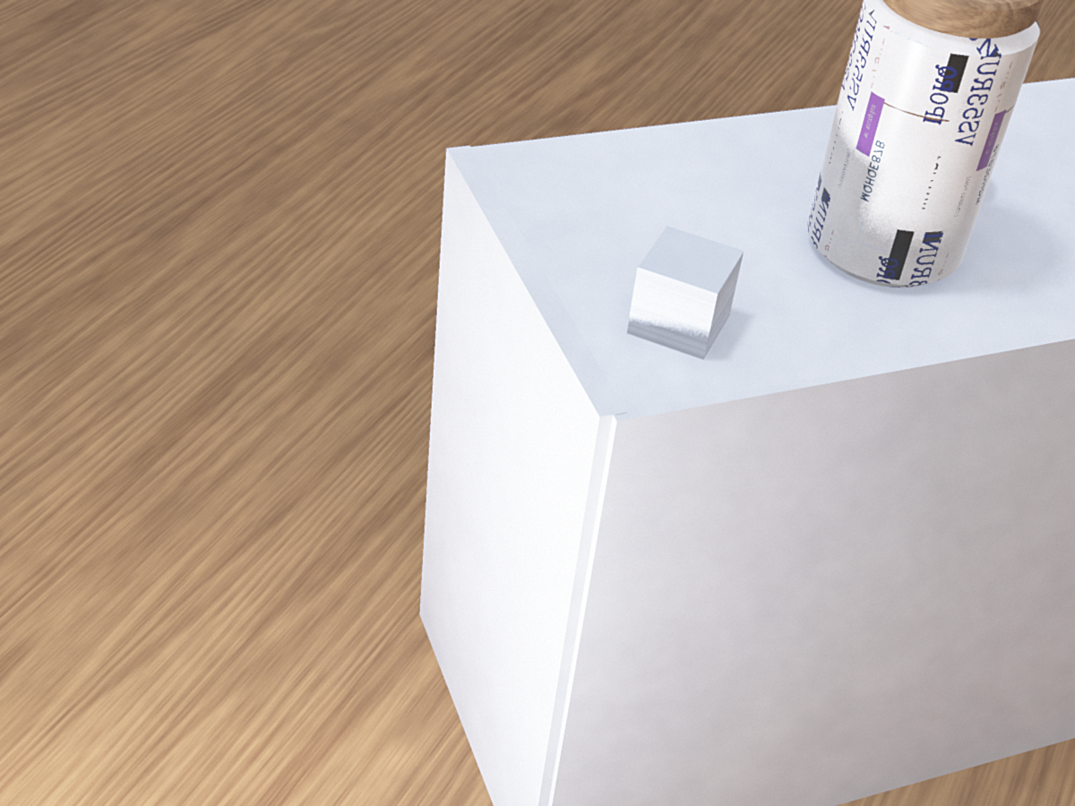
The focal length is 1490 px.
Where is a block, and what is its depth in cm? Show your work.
Pixel: (684, 292)
Endpoints: (665, 346), (701, 237)
Size in pixels = √((701 - 665)² + (346 - 237)²) = 115 px
Physical size ≈ 4.8 cm
Distance = focal length × physical size / size in pixels = 1490 × 4.8 / 115 = 62.2 cm
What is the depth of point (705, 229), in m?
0.685
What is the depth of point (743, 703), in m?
0.752
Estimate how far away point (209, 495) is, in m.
1.003
